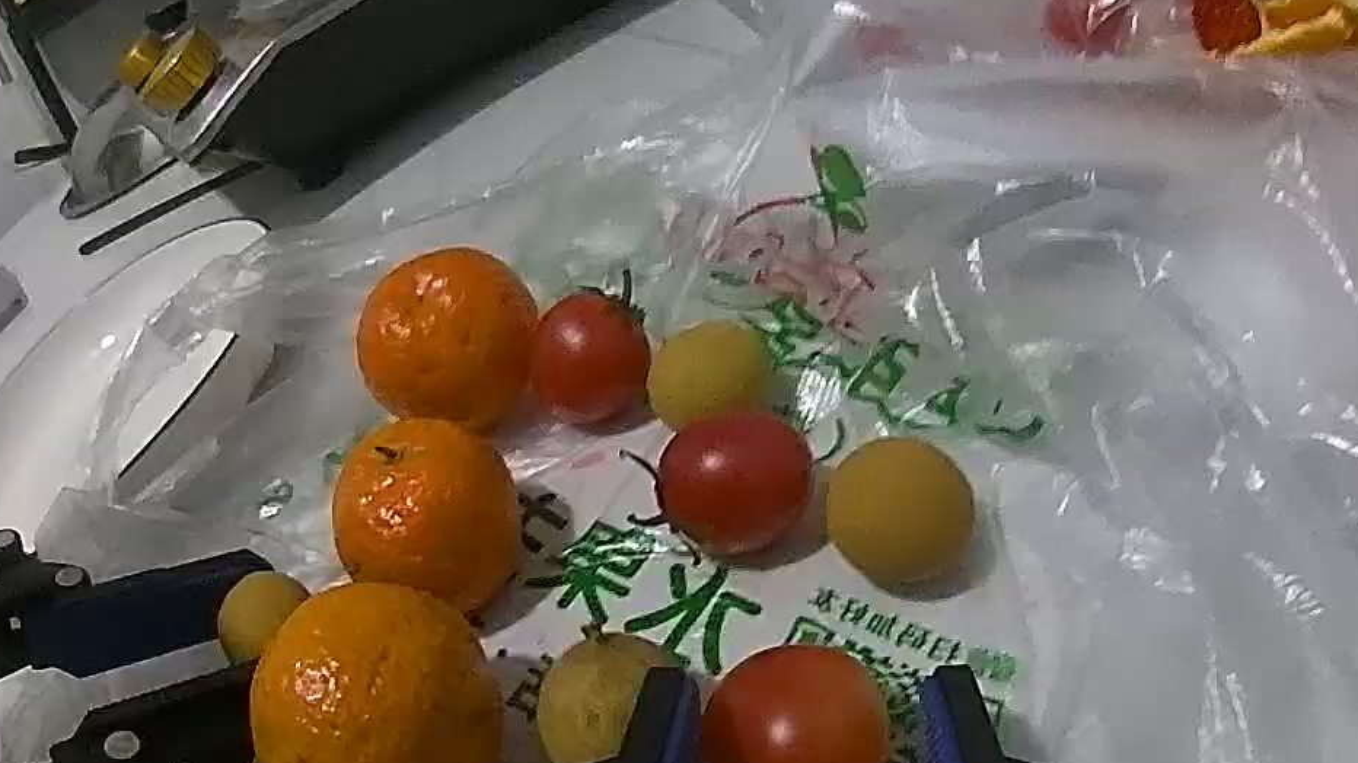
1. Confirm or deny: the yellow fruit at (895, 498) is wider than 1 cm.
Yes
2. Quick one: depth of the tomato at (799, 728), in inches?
4.6 in
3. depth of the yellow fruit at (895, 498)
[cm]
14.7 cm
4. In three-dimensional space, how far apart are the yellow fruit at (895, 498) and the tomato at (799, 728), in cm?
4.5 cm
